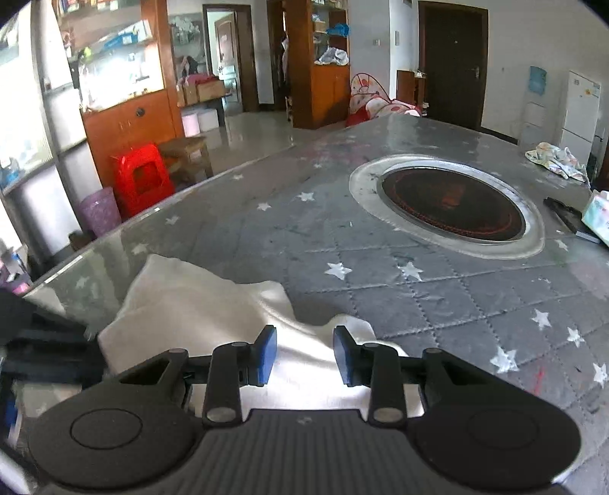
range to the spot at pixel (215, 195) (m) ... 0.39
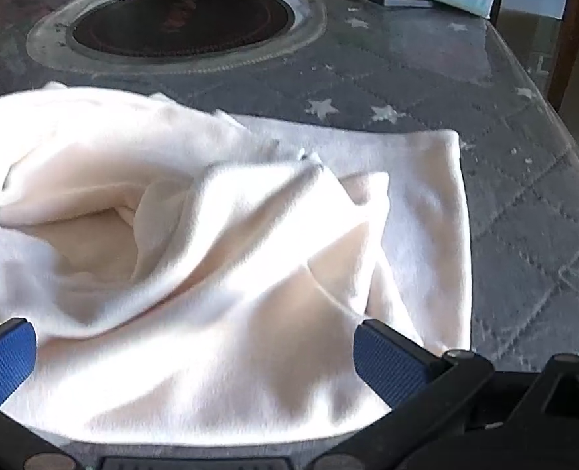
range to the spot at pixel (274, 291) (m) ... 0.19
